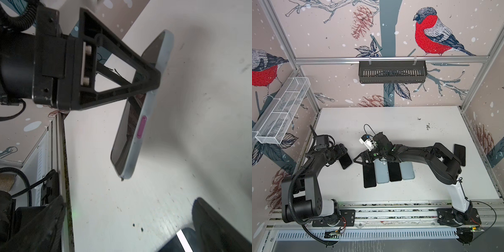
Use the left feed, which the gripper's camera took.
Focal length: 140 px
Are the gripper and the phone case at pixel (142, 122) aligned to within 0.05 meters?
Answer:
Yes
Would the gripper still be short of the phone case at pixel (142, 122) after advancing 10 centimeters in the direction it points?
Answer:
No
